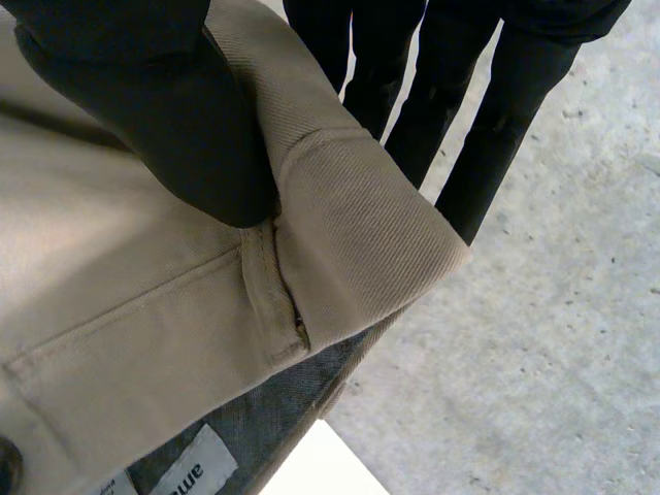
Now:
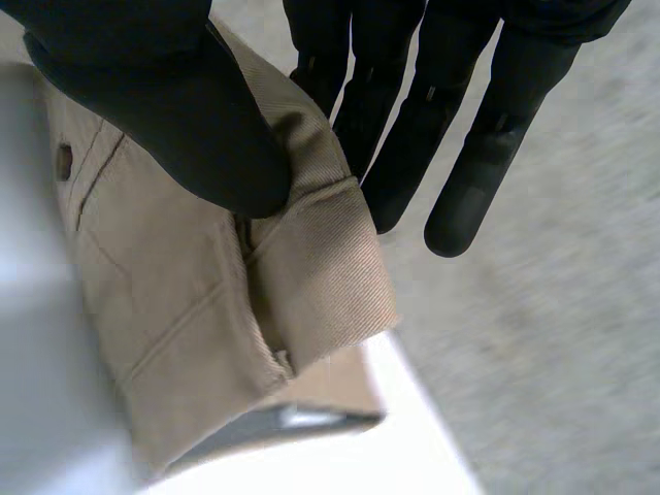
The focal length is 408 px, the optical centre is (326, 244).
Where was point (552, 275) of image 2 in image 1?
[507, 395]
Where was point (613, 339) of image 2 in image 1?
[582, 446]
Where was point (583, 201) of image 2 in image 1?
[509, 321]
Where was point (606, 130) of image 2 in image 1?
[507, 256]
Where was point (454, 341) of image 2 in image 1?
[441, 480]
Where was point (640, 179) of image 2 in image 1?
[549, 292]
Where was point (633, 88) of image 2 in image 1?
[515, 218]
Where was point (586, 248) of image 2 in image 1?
[527, 363]
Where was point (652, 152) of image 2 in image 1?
[549, 267]
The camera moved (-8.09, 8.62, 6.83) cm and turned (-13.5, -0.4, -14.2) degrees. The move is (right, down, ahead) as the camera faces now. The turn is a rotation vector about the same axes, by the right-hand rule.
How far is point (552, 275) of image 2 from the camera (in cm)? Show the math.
Same point in image 1: (507, 395)
Lens distortion: small
With the camera's turn undone = (507, 395) rotated by (13.5, 0.4, 14.2) degrees = (470, 331)
Parallax in x = 470 - 552 = -82 px
Pixels from centre = 470 - 326 = 144 px
Depth = (focal length * move right - pixels from centre * move ahead) / parallax = (408 * (-8.09) - 144 * 6.83) / (-82) = (-3300.72 - 983.52) / (-82) = -4284.24 / (-82) = 52.2 cm
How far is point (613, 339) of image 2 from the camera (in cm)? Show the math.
Same point in image 1: (582, 446)
Lens distortion: small
With the camera's turn undone = (582, 446) rotated by (13.5, 0.4, 14.2) degrees = (520, 388)
Parallax in x = 520 - 613 = -93 px
Pixels from centre = 520 - 326 = 194 px
Depth = (focal length * move right - pixels from centre * move ahead) / parallax = (408 * (-8.09) - 194 * 6.83) / (-93) = (-3300.72 - 1325.02) / (-93) = -4625.74 / (-93) = 49.7 cm
